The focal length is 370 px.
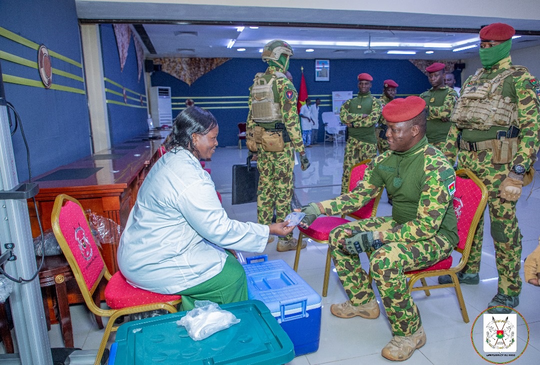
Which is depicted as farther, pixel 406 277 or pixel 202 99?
pixel 202 99

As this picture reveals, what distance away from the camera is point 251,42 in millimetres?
9281

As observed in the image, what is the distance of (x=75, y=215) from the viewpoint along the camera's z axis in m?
1.69

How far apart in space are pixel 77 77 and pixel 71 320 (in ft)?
7.93

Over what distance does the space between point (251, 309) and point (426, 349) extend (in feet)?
3.61

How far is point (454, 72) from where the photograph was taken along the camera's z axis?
515 inches

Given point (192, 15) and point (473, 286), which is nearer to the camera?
point (473, 286)

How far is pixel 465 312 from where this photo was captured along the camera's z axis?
2.10 metres

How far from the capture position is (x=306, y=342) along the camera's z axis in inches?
71.3

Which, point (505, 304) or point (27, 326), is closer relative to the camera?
point (27, 326)

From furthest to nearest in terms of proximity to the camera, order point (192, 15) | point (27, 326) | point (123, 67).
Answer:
1. point (123, 67)
2. point (192, 15)
3. point (27, 326)

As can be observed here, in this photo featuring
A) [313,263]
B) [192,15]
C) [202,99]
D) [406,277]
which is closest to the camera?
[406,277]

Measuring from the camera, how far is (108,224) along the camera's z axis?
7.20 ft

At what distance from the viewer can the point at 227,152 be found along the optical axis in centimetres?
1052

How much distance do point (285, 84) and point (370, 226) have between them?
1.59 metres

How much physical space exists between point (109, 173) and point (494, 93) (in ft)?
8.14

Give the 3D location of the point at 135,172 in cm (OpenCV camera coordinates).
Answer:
(-97, -7, 267)

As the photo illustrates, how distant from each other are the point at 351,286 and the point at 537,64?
35.9 ft

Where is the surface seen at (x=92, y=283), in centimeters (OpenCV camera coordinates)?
(-78, 44, 163)

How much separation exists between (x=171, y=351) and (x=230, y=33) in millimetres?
7184

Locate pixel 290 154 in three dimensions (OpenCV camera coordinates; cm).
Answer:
(18, -25, 338)

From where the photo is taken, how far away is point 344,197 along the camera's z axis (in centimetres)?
219

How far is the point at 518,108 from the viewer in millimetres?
2135
